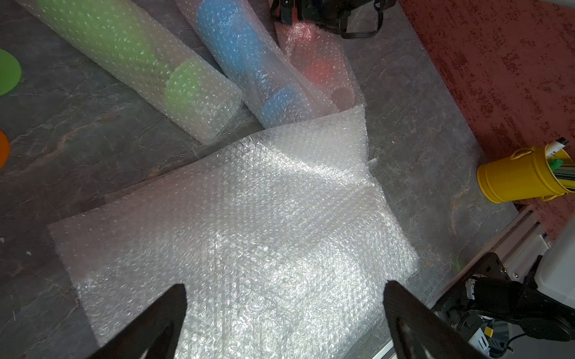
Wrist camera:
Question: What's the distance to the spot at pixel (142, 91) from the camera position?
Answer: I'd estimate 0.258 meters.

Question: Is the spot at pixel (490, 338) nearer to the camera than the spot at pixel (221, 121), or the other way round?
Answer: The spot at pixel (221, 121) is nearer.

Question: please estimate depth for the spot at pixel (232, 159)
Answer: The camera is 0.291 meters from the spot at pixel (232, 159).

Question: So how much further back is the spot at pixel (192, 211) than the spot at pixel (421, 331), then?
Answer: The gap is 0.187 meters.

